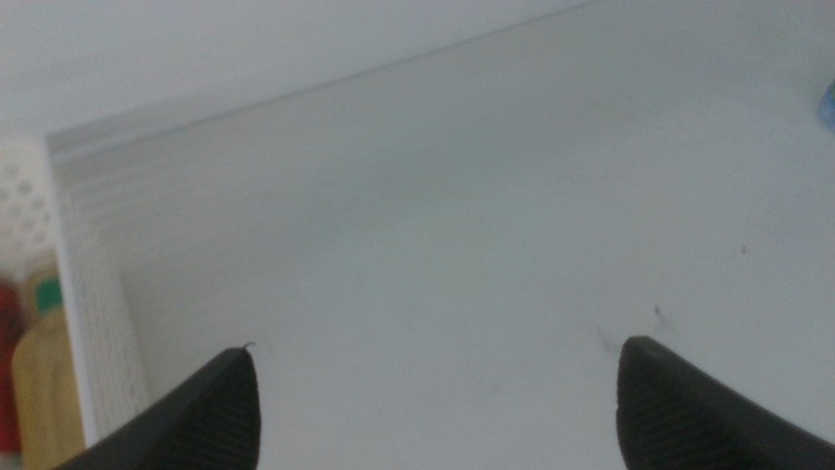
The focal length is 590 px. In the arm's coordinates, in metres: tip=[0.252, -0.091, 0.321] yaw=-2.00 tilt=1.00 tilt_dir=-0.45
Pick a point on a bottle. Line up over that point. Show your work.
Bottle: at (42, 360)
Going straight down, the gripper lands: below the image
Error right in the image: about -0.238 m
Error up in the image: about 0.117 m
Image right, in the arm's axes = (cos(yaw), sin(yaw)) = (cos(-2.00), sin(-2.00)) = (-0.416, -0.909)
Image up, in the arm's axes = (-sin(yaw), cos(yaw)) = (0.909, -0.416)
Move = error right * image right + error up * image up = -0.238 * (-0.416, -0.909) + 0.117 * (0.909, -0.416) = (0.205, 0.168) m
Goal = tip + move = (0.252, -0.091) + (0.205, 0.168) = (0.457, 0.077) m
Distance to move = sqrt(0.205^2 + 0.168^2) = 0.265 m
Already lined up (within 0.02 m)? 0.265 >= 0.02, so no
